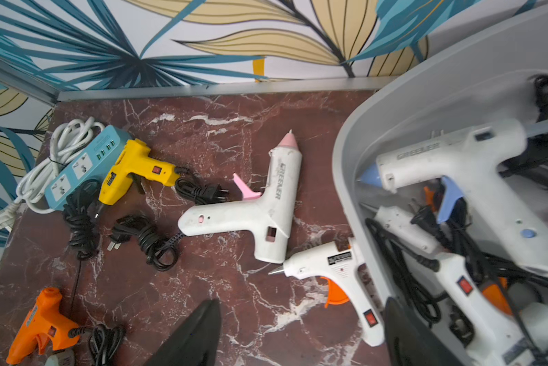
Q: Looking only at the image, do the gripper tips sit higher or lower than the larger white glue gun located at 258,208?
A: lower
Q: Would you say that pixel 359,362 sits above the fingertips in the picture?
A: no
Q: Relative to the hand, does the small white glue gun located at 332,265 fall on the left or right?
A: right
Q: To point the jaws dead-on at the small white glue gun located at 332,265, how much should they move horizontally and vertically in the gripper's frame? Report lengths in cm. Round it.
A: 4 centimeters right, then 12 centimeters down
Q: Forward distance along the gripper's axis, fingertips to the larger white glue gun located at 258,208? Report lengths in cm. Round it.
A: approximately 19 centimeters
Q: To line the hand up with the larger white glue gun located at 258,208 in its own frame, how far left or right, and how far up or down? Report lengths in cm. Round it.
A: 6 centimeters left, then 8 centimeters down
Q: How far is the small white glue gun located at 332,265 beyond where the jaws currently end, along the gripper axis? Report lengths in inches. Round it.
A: approximately 6 inches
